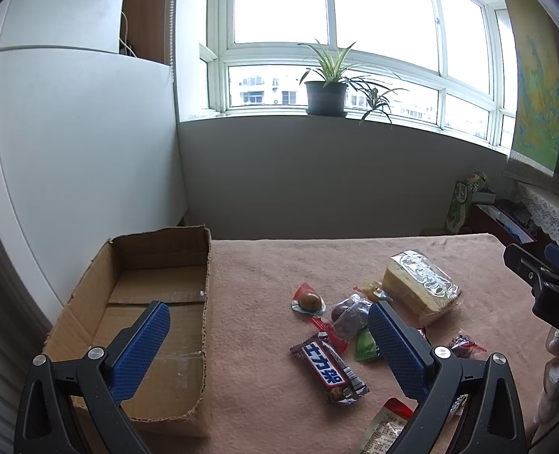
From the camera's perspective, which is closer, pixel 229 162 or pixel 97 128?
pixel 97 128

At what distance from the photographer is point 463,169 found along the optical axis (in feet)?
2.559

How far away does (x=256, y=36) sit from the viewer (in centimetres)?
111.0

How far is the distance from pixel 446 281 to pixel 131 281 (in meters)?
0.450

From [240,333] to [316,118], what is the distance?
0.672m

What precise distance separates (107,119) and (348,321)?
513 mm

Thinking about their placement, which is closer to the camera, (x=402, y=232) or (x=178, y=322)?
(x=178, y=322)

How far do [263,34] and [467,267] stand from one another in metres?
1.548

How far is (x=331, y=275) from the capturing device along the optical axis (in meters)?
0.326

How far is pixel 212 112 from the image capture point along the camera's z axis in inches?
47.90

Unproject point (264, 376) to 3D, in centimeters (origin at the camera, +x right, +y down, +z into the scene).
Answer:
(-1.3, 14.2, 19.2)

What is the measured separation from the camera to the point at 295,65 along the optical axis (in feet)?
4.046

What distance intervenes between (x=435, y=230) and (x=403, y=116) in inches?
37.20

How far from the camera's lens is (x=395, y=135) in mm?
723

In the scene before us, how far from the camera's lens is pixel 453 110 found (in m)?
1.313

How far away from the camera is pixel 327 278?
1.052 feet

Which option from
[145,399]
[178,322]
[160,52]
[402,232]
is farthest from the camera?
[402,232]

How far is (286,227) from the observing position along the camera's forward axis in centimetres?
87.6

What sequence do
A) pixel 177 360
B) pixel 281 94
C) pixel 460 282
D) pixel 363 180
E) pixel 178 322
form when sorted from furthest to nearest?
pixel 281 94, pixel 363 180, pixel 460 282, pixel 178 322, pixel 177 360

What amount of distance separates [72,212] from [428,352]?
426 millimetres

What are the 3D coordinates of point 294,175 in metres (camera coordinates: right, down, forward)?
(0.052, -0.175, 0.784)

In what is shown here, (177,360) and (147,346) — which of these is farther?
(177,360)

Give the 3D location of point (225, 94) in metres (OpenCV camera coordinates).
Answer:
(-0.321, -0.818, 1.269)
